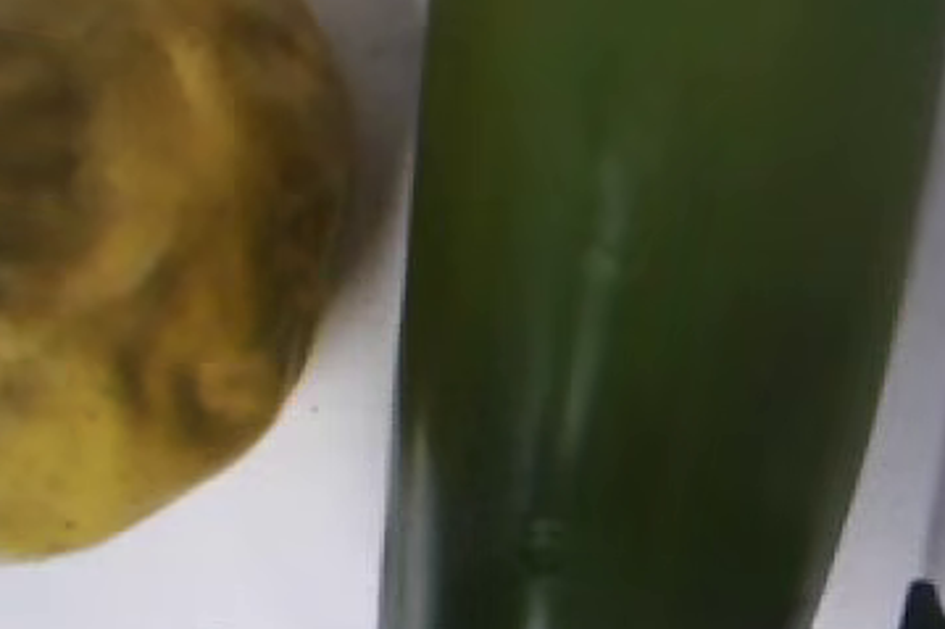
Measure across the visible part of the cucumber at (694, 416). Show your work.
True size ~ 4.5 cm
Edge pixels: (398, 387), (867, 433)
Size in the image = sqrt((867 - 398)**2 + (433 - 387)**2) = 471 px
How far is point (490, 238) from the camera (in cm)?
10.9
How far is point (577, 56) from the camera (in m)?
0.103
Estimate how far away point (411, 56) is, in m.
0.146
